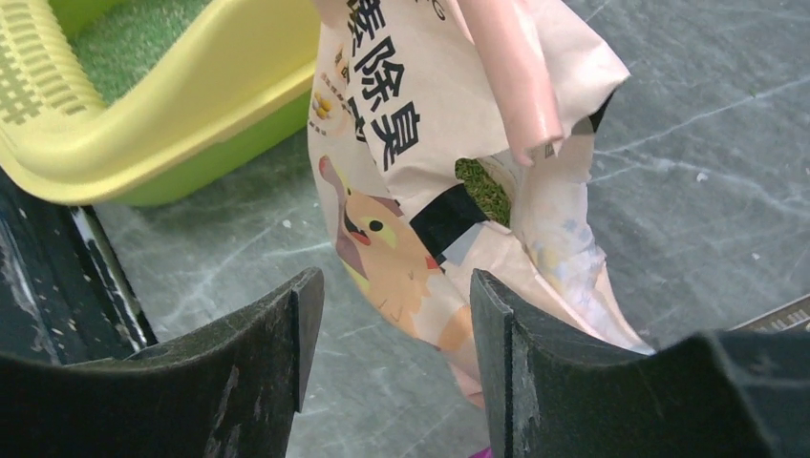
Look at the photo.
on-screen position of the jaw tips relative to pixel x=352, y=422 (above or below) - Above.
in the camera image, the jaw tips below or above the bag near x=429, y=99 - Below.
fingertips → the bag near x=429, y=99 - 2.6 inches.
